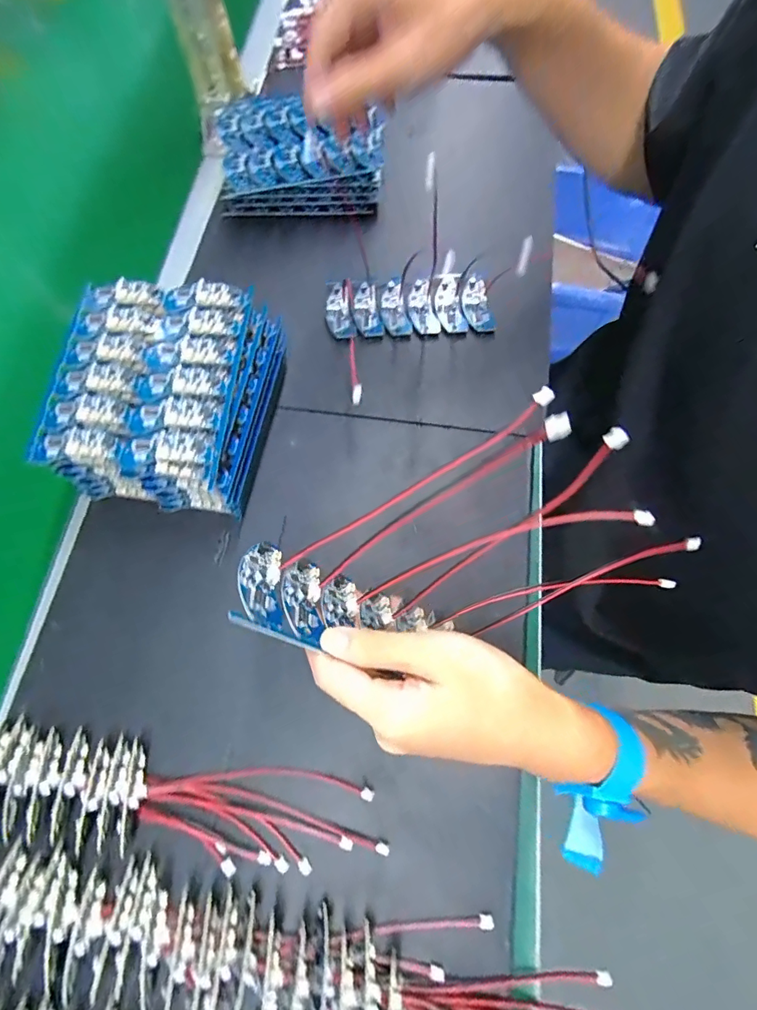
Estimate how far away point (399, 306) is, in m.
0.433
